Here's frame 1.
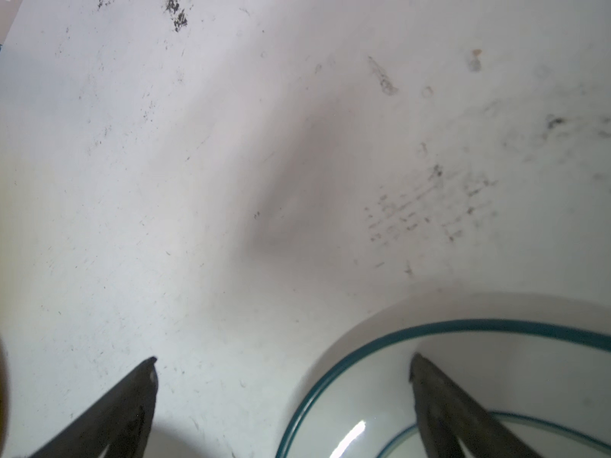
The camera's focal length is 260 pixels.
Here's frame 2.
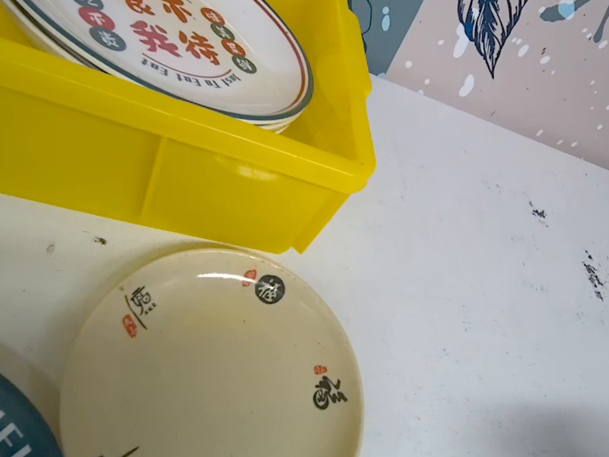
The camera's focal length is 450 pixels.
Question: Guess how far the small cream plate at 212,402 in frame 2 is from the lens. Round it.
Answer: 9 inches

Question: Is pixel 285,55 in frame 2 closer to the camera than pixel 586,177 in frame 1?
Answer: no

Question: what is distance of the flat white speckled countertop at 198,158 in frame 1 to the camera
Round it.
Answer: 6 inches

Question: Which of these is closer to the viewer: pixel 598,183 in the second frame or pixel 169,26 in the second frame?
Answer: pixel 169,26 in the second frame

